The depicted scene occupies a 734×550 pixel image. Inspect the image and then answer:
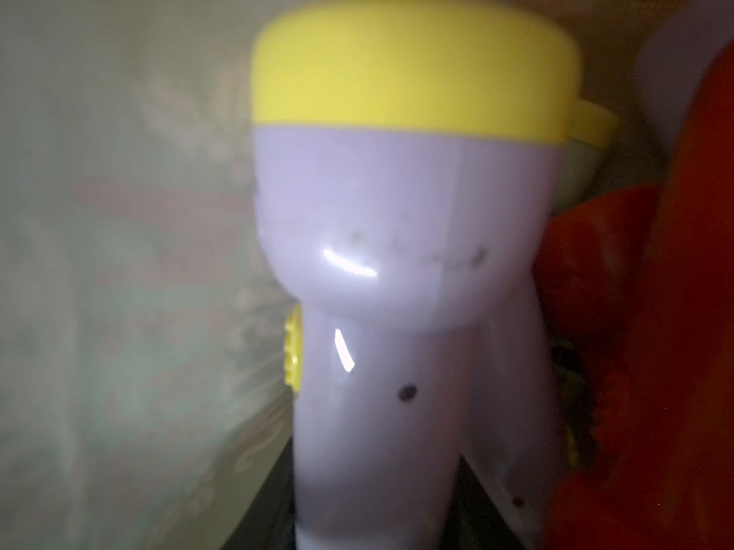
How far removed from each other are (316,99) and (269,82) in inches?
0.42

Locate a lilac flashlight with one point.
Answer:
(401, 286)

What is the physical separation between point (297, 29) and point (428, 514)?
85mm

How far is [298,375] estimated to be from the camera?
61 mm

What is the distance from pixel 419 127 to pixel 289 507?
81mm

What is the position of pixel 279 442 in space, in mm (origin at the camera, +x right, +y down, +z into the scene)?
(-47, 84, 167)

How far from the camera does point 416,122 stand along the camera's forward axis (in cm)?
4.2

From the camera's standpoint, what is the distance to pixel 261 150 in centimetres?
5.3

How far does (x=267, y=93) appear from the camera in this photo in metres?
0.05

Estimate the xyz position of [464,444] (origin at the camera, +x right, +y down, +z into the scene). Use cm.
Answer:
(2.7, 4.4, 8.6)

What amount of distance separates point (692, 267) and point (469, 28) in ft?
0.21

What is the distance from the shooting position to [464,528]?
6.5 centimetres

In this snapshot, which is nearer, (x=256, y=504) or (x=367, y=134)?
(x=367, y=134)

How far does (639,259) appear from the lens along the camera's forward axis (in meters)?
0.08

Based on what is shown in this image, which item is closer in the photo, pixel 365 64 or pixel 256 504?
pixel 365 64

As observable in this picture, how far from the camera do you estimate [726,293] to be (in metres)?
0.06

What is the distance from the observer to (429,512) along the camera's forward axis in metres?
0.06
